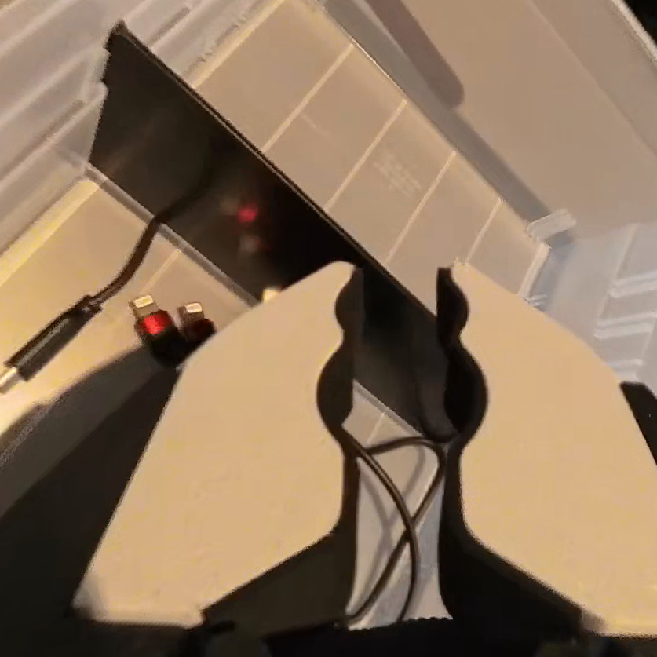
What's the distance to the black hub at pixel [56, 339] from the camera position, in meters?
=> 0.203 meters
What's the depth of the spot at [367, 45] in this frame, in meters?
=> 0.286 meters
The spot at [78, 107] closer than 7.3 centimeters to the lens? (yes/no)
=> no
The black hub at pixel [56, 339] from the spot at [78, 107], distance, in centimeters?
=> 7.0 centimeters
